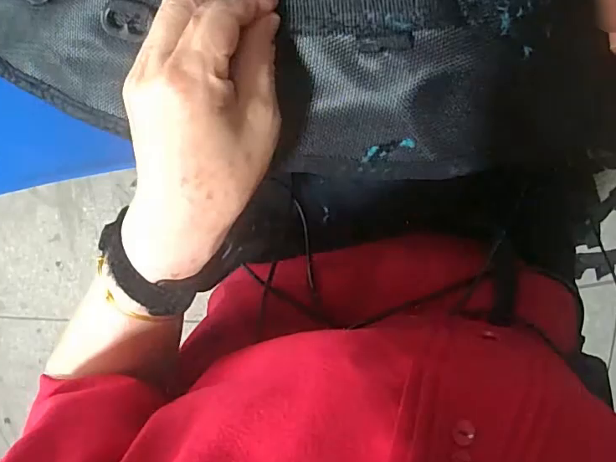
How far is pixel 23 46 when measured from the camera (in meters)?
0.30

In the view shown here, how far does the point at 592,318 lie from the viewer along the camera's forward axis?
110.0 centimetres

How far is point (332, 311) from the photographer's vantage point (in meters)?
0.39

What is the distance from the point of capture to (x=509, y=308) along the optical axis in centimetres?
36.5

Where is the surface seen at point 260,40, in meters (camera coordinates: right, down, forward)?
(-0.023, -0.099, 0.254)

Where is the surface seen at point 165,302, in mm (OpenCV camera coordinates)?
(-82, 42, 291)

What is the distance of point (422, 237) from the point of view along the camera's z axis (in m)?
0.39

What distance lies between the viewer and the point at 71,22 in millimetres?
293

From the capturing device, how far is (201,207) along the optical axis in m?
0.24

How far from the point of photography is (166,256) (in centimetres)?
26.5

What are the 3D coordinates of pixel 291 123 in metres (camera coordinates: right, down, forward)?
(-0.009, -0.065, 0.309)

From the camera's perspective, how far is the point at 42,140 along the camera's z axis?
0.34 meters
